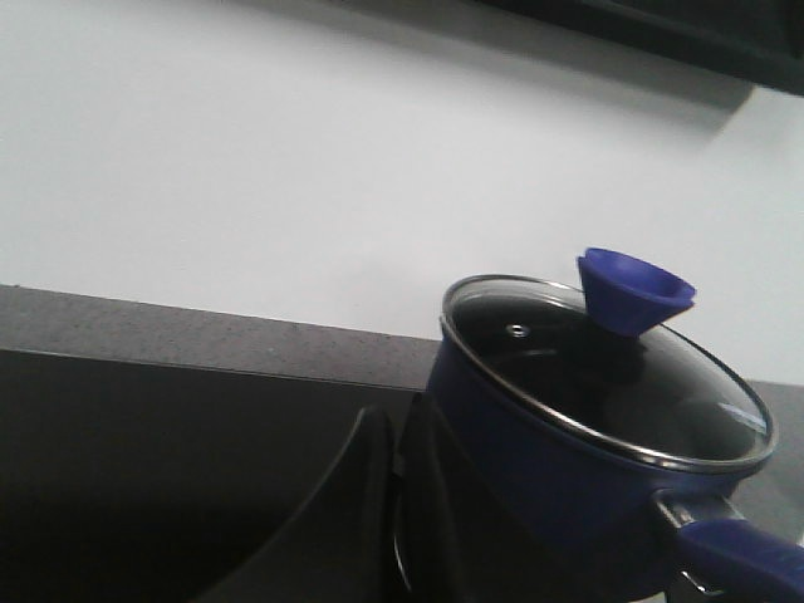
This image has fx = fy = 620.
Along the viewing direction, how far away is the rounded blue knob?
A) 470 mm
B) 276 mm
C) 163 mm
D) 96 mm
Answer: B) 276 mm
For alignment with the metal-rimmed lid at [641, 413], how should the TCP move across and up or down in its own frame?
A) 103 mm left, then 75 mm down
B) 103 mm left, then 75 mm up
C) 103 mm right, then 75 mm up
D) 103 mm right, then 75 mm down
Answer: D) 103 mm right, then 75 mm down
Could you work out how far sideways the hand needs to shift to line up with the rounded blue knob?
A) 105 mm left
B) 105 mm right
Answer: B) 105 mm right
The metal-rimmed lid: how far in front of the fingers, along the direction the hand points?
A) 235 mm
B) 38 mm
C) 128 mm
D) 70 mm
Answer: C) 128 mm
